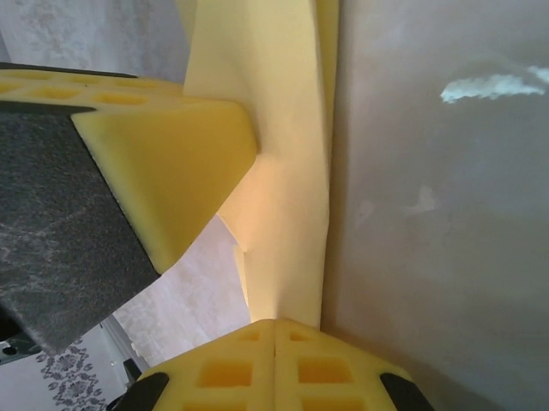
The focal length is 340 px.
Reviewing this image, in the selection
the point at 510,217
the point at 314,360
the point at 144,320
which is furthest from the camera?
the point at 144,320

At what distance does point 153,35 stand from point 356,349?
116mm

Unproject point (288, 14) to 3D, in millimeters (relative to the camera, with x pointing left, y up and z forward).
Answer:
(-3, 37, 64)

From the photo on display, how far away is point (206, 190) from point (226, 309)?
8.0 centimetres

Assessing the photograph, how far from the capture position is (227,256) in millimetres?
121

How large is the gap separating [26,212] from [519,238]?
70 millimetres

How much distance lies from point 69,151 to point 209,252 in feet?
0.288

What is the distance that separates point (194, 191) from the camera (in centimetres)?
6.7

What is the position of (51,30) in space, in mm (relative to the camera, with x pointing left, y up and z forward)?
(149, 119, 222)

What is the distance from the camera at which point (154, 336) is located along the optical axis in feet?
0.859

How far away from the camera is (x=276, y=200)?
0.085m

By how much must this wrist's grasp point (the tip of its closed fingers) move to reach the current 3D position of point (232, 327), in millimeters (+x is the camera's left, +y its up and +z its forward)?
(18, -13, 44)

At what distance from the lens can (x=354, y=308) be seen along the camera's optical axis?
0.078m

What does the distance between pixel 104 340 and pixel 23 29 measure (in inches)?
19.37

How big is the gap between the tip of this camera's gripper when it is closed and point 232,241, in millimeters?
36

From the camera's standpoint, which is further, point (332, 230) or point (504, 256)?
point (332, 230)

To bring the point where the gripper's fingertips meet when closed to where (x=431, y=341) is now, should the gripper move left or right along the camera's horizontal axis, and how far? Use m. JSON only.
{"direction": "right", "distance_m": 0.029}

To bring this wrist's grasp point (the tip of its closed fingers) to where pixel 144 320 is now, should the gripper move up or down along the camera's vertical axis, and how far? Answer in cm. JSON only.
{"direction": "down", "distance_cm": 5.6}

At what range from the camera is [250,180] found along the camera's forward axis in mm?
91

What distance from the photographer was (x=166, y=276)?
0.187 m

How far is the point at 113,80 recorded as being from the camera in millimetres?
82

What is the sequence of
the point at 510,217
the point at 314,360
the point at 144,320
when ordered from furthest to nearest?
the point at 144,320, the point at 314,360, the point at 510,217

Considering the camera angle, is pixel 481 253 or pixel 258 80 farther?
pixel 258 80

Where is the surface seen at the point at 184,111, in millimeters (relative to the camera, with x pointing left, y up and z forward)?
(17, 18, 63)

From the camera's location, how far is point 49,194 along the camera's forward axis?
0.048 meters

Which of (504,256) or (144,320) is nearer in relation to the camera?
(504,256)

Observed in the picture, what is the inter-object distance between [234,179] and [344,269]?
0.106 ft
